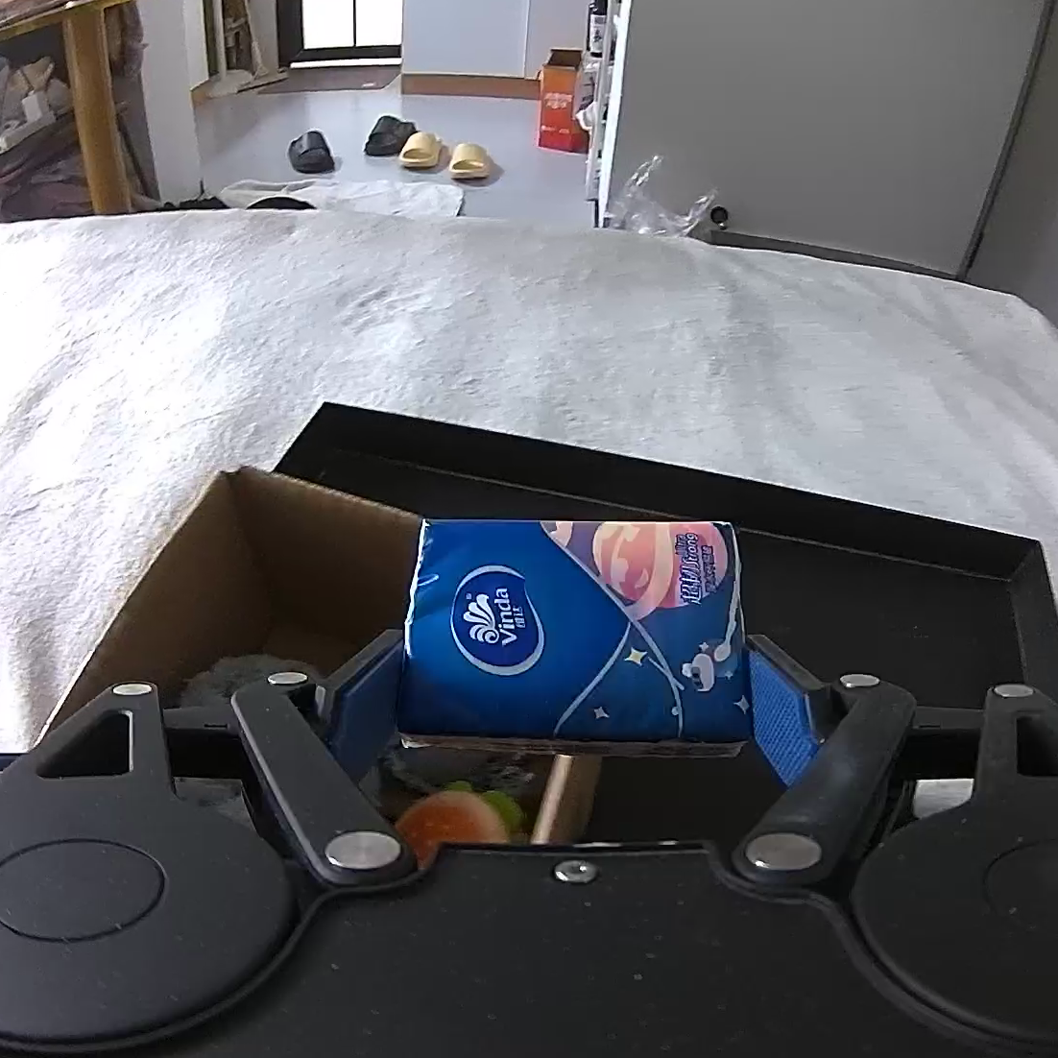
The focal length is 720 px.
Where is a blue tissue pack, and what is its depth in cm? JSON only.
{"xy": [572, 631], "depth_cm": 11.7}
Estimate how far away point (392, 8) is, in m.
2.477
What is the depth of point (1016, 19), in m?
1.072
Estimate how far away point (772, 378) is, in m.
0.481
